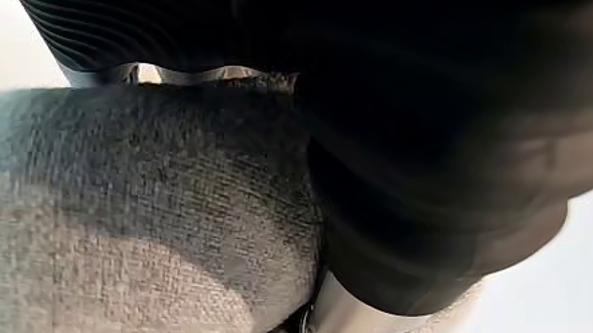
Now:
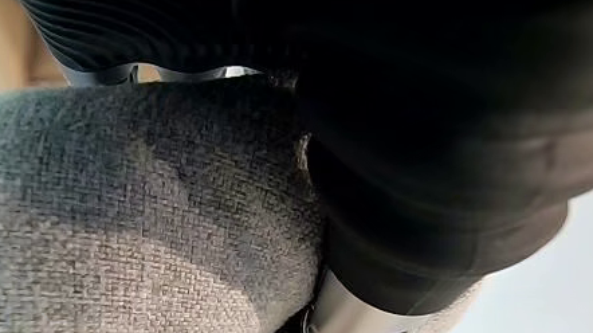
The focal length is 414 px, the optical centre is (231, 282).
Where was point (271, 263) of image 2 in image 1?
moved
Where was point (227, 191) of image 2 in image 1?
moved
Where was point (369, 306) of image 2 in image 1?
on the gripper
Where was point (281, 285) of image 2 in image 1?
moved
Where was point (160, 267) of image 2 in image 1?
moved
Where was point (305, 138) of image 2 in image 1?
on the gripper
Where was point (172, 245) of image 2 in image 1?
moved
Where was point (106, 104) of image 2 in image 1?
on the gripper
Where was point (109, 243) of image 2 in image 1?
moved
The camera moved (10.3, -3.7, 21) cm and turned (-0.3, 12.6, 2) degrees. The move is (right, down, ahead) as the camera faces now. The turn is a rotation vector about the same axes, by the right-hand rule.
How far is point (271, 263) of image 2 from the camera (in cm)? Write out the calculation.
Match in image 1: it moved, so can't triangulate
Depth ≈ 6.7 cm
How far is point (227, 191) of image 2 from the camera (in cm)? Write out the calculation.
Match in image 1: it moved, so can't triangulate
Depth ≈ 6.4 cm
